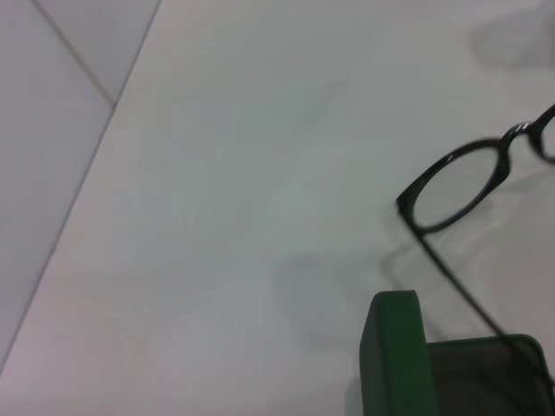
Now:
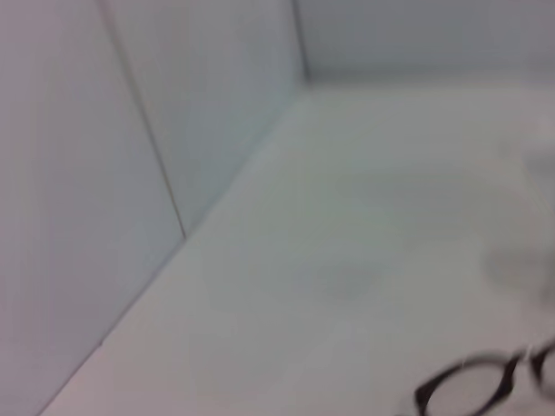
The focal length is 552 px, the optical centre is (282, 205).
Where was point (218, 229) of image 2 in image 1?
[147, 88]
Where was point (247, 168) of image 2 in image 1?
[161, 5]
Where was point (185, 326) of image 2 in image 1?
[141, 208]
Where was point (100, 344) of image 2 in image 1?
[55, 253]
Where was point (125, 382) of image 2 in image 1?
[94, 286]
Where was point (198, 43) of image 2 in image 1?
out of view
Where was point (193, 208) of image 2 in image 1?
[109, 72]
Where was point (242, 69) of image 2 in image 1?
out of view
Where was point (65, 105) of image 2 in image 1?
out of view
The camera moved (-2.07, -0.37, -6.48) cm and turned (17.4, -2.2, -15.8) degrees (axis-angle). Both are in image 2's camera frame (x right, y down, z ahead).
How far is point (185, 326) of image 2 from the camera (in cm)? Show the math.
Match in image 1: (141, 208)
Lens distortion: small
Corrected for the turn = (141, 208) rotated by (-17.4, 2.2, 15.8) degrees = (139, 340)
Disparity in x = 139 − 185 = -46 px
Pixels from centre = 139 − 282 = -143 px
Depth = (focal length × move right − pixels from centre × move ahead) / disparity = (552 × (-2.07) − (-143) × (-6.48)) / (-46) = (-1142.64 − 926.64) / (-46) = -2069.28 / (-46) = 45.0 cm
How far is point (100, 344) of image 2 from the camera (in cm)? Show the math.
Match in image 1: (55, 253)
Lens distortion: small
Corrected for the turn = (55, 253) rotated by (-17.4, 2.2, 15.8) degrees = (39, 361)
Disparity in x = 39 − 100 = -61 px
Pixels from centre = 39 − 282 = -243 px
Depth = (focal length × move right − pixels from centre × move ahead) / disparity = (552 × (-2.07) − (-243) × (-6.48)) / (-61) = (-1142.64 − 1574.64) / (-61) = -2717.28 / (-61) = 44.5 cm
